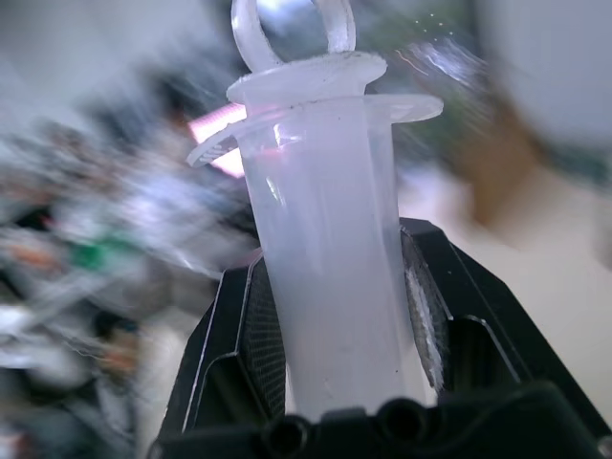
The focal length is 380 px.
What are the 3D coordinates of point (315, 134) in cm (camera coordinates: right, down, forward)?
(0.3, -1.9, 7.4)

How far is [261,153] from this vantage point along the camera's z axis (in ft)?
0.26

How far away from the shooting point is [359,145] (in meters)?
0.08

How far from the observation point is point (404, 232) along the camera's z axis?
0.278ft

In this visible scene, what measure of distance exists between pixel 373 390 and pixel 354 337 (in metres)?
0.01

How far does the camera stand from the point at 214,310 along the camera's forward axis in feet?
0.23

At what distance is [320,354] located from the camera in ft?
0.28

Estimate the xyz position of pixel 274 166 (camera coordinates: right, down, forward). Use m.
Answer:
(-0.005, -0.013, 0.078)

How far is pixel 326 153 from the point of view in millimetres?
75

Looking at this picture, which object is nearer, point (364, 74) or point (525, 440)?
point (525, 440)

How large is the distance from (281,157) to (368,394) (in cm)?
5.8

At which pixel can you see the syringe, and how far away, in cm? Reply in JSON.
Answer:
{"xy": [326, 258], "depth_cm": 8.0}

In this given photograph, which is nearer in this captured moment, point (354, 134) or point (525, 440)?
point (525, 440)

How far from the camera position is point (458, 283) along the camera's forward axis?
0.216 ft

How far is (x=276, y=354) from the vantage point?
0.08 metres

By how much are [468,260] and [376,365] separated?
0.03 meters

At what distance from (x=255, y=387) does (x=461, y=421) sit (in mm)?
33
